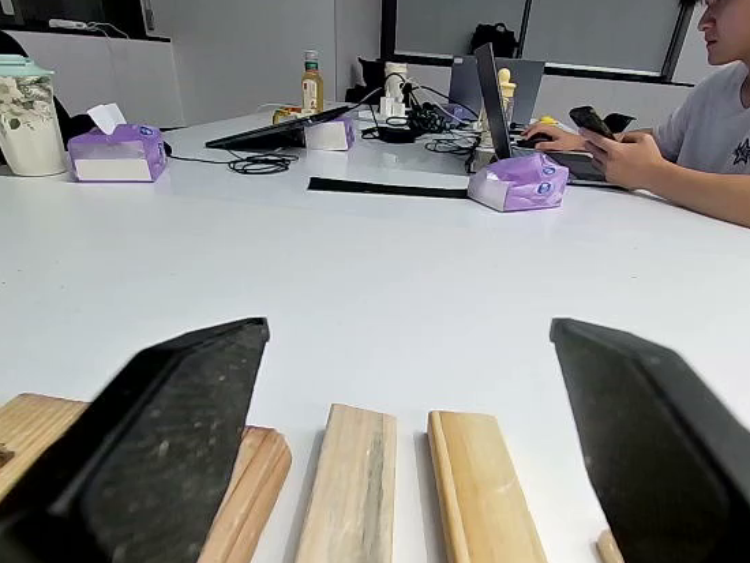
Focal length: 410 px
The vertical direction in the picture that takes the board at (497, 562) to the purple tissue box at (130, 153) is up.
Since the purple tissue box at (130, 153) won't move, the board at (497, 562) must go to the left in the image to meet it.
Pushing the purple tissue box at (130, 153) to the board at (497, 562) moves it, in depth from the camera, closer
